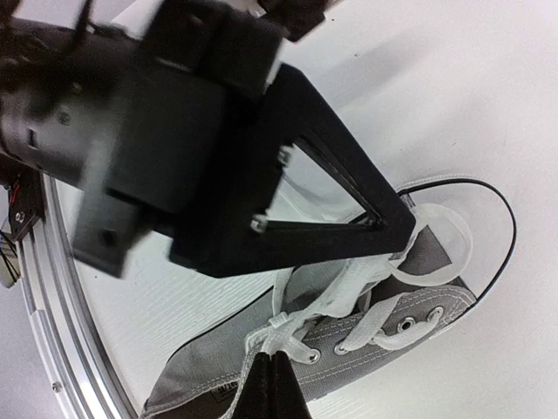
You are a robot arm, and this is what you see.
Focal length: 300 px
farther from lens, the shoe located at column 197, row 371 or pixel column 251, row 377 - The shoe located at column 197, row 371.
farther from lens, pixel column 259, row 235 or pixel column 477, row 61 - Pixel column 477, row 61.
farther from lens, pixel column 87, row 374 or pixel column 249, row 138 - Pixel column 87, row 374.
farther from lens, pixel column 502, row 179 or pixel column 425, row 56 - Pixel column 425, row 56.
